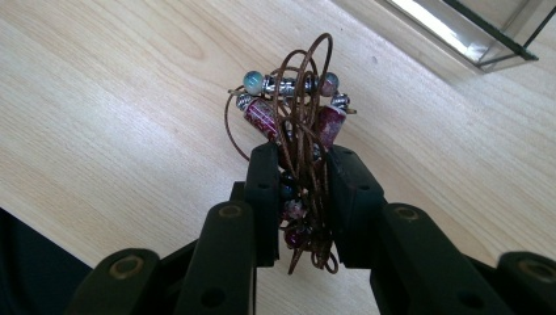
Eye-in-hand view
The picture puts the spot at x=46, y=139 at a depth of 6.2 inches.
The picture puts the spot at x=161, y=124 at a depth of 6.0 inches.
The picture puts the spot at x=215, y=124 at a depth of 5.9 inches.
The picture puts the spot at x=434, y=194 at a depth of 5.9 inches.
